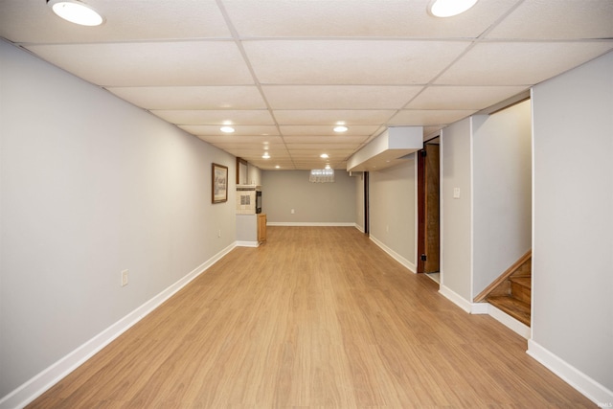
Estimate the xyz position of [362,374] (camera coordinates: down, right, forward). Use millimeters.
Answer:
(1186, 390, 1849)

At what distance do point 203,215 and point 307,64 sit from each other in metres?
3.32

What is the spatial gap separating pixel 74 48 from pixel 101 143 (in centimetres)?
82

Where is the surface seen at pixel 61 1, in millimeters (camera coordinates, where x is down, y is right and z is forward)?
(-888, -1071, 1162)

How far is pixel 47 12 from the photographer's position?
4.10ft

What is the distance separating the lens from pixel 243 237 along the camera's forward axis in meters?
6.39

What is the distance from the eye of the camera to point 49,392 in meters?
1.68

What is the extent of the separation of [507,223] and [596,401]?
5.37 feet

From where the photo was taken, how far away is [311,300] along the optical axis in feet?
10.4

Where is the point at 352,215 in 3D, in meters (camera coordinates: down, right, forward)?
(0.44, 1.78, 10.20)

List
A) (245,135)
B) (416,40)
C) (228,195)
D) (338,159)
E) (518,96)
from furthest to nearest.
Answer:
(338,159), (228,195), (245,135), (518,96), (416,40)

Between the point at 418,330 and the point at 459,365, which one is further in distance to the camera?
the point at 418,330

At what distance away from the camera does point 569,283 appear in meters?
1.80

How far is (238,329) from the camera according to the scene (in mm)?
2463

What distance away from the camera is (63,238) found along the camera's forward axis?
1843 mm

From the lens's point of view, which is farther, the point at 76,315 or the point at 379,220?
the point at 379,220

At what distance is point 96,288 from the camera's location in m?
2.13

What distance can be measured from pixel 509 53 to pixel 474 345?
86.3 inches

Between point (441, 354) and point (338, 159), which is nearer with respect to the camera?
point (441, 354)

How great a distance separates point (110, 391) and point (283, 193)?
878 centimetres

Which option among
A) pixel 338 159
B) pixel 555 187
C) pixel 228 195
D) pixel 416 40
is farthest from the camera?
pixel 338 159

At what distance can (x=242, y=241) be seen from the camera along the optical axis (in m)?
6.39

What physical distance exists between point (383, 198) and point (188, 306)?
463 cm
